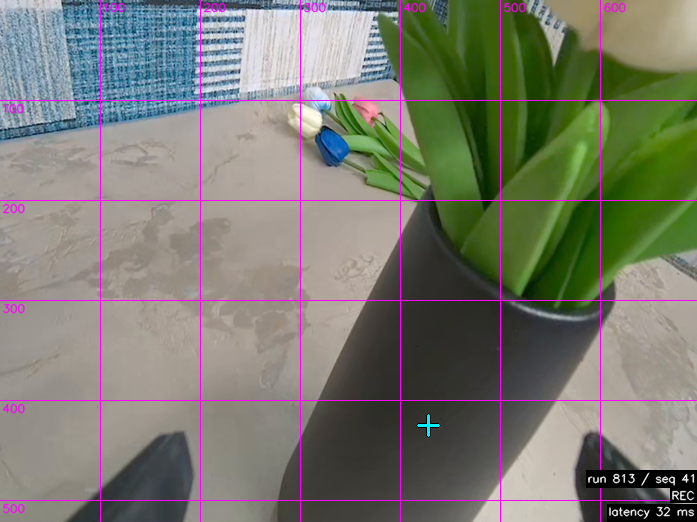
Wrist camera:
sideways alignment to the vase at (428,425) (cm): right: 1.8
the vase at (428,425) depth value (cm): 15.0
